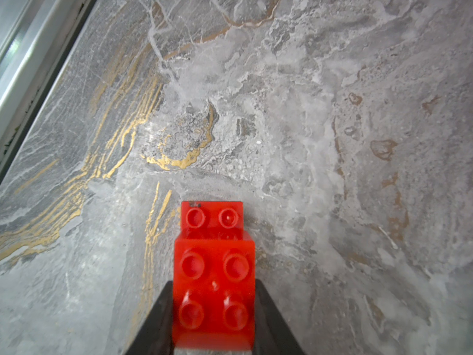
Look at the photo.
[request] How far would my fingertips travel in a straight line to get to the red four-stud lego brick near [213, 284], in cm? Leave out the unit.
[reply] 1.9
